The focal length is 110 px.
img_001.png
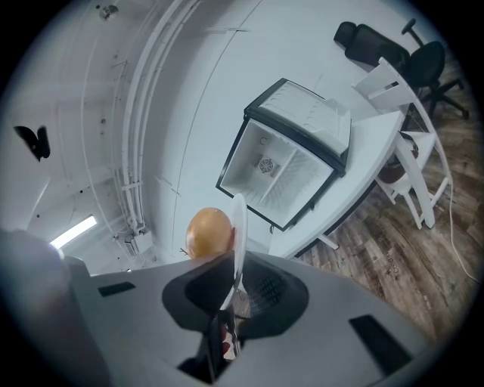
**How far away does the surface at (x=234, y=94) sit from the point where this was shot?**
1.00 meters

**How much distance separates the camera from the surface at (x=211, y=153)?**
1.34 meters

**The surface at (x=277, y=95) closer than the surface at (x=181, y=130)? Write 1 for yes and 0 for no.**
1

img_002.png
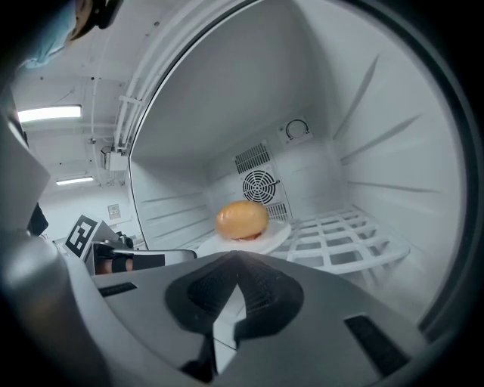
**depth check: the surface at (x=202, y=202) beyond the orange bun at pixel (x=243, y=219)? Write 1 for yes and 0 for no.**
1

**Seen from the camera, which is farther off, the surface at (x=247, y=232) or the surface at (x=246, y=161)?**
the surface at (x=246, y=161)

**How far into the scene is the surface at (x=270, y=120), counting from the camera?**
0.22 meters

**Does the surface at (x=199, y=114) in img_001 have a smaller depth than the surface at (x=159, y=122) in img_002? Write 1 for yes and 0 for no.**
0

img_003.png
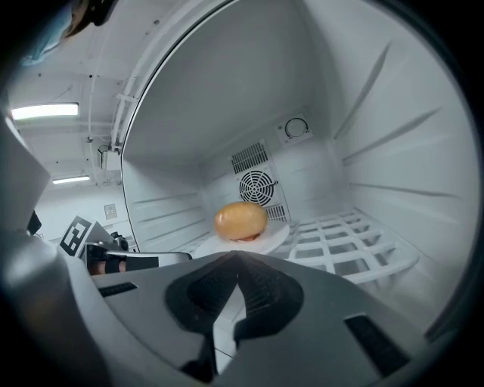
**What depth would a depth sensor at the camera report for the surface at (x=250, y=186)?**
0.26 meters

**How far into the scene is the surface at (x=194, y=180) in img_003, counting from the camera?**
0.33 meters

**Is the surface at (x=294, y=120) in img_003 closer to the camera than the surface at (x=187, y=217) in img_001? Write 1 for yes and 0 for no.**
1

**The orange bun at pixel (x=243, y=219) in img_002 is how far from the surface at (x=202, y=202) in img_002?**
0.20 meters

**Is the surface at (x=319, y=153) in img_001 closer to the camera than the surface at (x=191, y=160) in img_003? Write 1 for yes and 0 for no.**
0

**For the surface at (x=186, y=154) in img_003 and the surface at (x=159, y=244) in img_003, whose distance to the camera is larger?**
the surface at (x=186, y=154) in img_003

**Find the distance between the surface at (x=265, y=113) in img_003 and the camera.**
0.20 meters

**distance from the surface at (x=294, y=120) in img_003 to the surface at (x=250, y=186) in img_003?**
0.17 meters

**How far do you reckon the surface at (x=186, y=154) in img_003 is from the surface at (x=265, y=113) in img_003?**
0.21 meters

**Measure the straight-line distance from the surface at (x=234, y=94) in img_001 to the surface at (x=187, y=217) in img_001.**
1.97 meters

